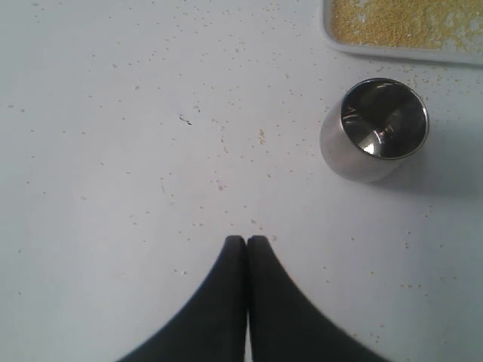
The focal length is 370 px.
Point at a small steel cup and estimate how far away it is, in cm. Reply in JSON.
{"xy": [376, 127], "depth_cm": 33.6}
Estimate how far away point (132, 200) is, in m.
0.325
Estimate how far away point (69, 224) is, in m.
0.317
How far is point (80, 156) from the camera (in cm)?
33.6
